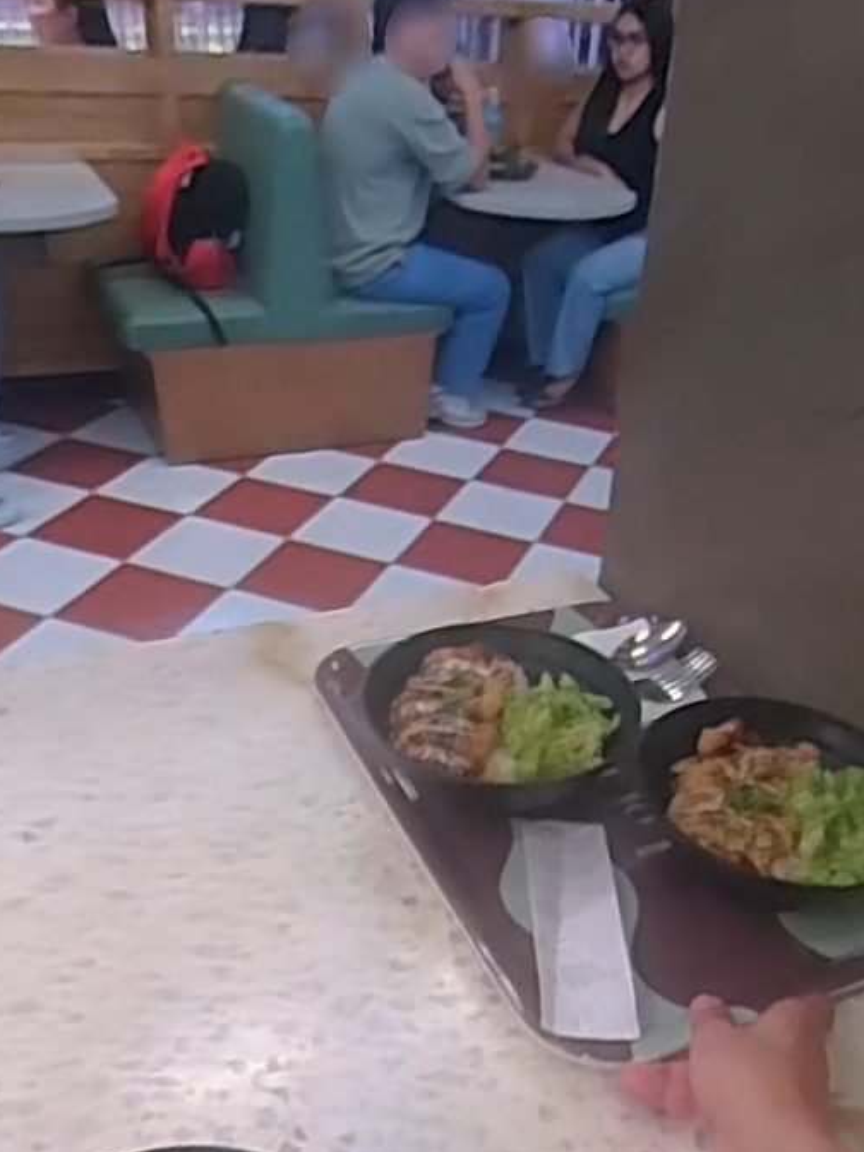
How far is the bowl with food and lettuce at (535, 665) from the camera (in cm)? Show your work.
Edge pixels: (365, 715), (640, 715)
True size ≈ 19.1 cm
Size in pixels = 640 − 365 = 275 px
Focal length ≈ 1150 px
Depth = focal length × true size / size in pixels = 1150 × 19.1 / 275 = 79.9 cm
